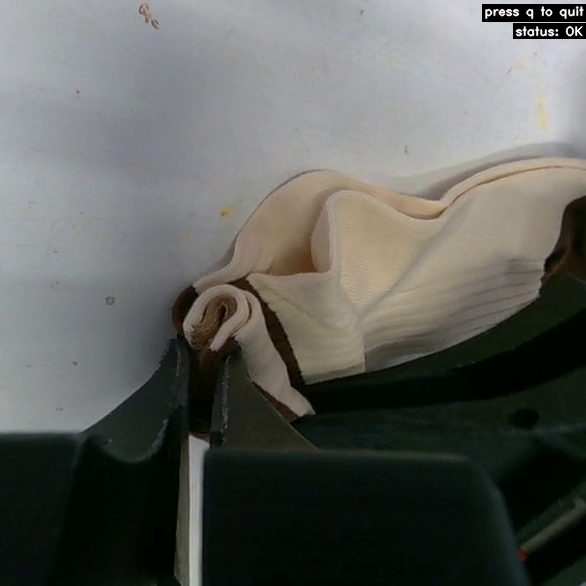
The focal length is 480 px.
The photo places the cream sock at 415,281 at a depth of 18.5 cm.
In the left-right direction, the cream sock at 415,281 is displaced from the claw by 7.7 cm right.
